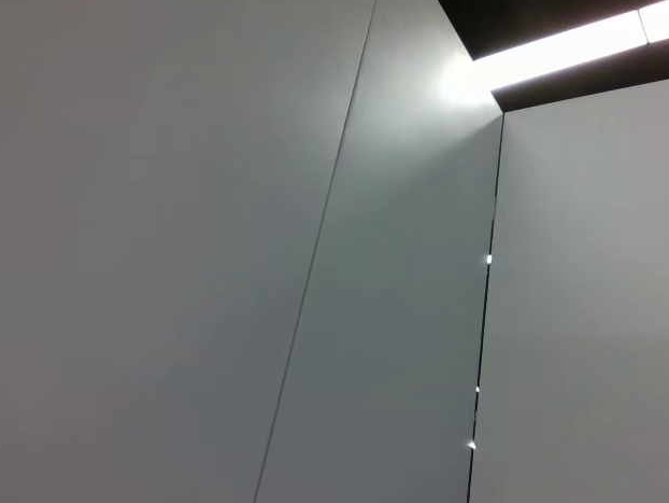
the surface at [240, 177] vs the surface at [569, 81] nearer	the surface at [240, 177]
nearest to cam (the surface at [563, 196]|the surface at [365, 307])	the surface at [365, 307]
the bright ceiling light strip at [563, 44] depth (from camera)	246.2 centimeters
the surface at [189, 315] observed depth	50.5 centimeters
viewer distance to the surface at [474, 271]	101.9 centimeters
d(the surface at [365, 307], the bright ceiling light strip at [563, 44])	208.4 centimeters
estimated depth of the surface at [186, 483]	49.1 centimeters
